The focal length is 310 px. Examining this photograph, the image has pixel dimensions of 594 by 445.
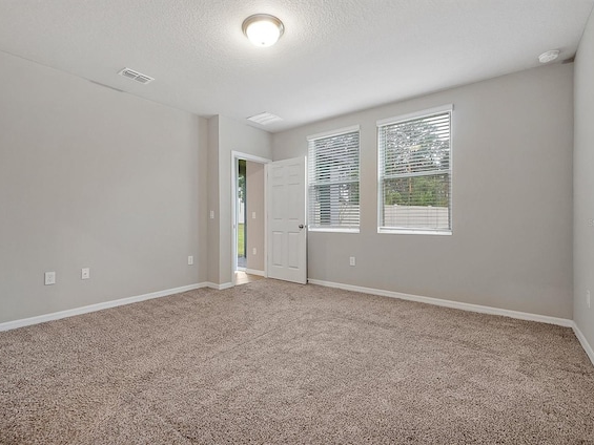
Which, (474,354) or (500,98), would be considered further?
(500,98)

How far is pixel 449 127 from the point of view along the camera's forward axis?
149 inches

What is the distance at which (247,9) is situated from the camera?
2.27m

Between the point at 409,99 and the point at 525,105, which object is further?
the point at 409,99

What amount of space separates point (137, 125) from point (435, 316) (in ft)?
13.7

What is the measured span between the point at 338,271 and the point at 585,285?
2.74 m

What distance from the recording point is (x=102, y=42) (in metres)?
2.65

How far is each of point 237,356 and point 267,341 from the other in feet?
1.18

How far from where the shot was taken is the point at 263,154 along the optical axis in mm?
5389

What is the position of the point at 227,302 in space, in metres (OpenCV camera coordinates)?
(-0.87, 1.00, 3.87)

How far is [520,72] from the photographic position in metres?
3.30

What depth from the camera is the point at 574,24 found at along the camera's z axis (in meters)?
2.51

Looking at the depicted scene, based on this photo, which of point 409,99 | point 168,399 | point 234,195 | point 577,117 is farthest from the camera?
point 234,195

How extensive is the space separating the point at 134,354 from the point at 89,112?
2699 millimetres

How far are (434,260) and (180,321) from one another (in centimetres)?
299

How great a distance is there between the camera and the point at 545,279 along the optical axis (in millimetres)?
3182

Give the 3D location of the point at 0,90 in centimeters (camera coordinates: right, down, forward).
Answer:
(-274, -122, 281)

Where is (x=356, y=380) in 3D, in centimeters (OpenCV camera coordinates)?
(38, 102, 203)

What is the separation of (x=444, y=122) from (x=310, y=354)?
3.12 metres

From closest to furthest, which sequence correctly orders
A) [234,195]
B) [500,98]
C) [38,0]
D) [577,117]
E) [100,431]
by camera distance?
[100,431] → [38,0] → [577,117] → [500,98] → [234,195]

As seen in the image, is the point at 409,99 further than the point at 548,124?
Yes

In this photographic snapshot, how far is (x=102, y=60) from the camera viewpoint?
9.69 ft

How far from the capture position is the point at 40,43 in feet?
8.76
